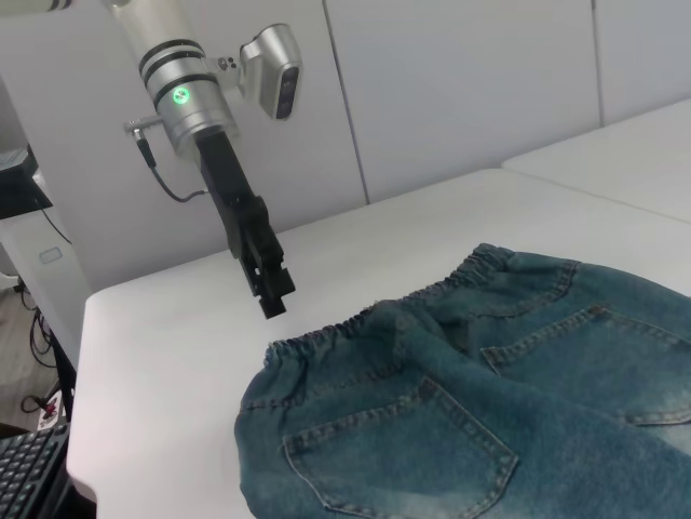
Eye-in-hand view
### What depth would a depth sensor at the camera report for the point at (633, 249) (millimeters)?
Around 602 millimetres.

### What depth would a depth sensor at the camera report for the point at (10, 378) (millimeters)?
Around 2164 millimetres.

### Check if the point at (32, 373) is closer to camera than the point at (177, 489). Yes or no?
No.

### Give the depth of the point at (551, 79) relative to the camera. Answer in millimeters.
Around 926 millimetres.

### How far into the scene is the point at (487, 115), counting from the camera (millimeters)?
Around 918 millimetres.

